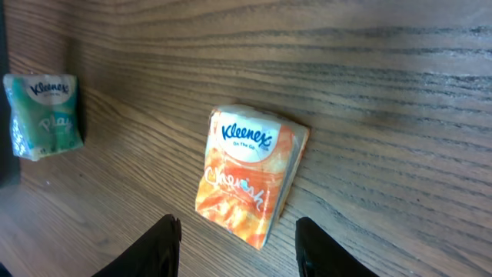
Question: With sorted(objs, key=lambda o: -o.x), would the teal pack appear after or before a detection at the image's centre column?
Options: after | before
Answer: after

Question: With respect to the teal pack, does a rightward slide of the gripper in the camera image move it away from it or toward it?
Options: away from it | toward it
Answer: away from it

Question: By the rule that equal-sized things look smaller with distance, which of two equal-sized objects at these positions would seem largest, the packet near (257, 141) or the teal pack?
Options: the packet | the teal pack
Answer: the packet

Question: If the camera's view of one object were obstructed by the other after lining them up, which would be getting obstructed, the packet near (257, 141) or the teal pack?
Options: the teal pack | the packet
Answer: the teal pack

